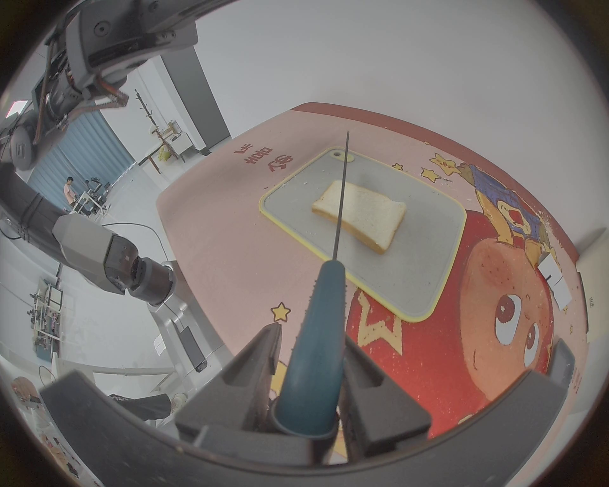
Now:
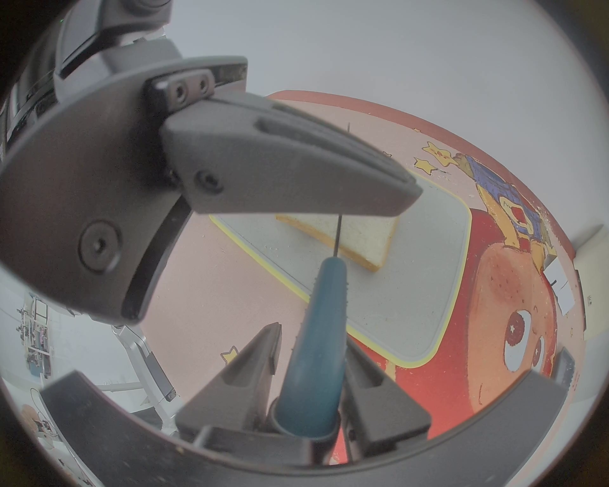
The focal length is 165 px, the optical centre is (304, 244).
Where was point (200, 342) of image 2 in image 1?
[253, 301]
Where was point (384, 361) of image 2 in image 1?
[392, 316]
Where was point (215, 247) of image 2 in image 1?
[265, 232]
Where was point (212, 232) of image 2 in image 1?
[261, 221]
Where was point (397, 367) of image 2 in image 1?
[402, 321]
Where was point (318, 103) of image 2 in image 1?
[341, 117]
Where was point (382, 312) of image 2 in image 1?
[391, 279]
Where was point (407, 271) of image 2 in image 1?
[409, 252]
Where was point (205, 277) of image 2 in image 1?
[258, 253]
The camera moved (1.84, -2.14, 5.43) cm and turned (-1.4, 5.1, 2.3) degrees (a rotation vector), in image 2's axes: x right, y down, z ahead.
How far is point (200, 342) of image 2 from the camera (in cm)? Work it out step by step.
Same point in image 1: (253, 301)
Lens distortion: too large to triangulate
Estimated depth ~ 11.0 cm
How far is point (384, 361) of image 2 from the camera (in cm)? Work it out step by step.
Same point in image 1: (392, 316)
Lens distortion: too large to triangulate
Estimated depth ~ 9.6 cm
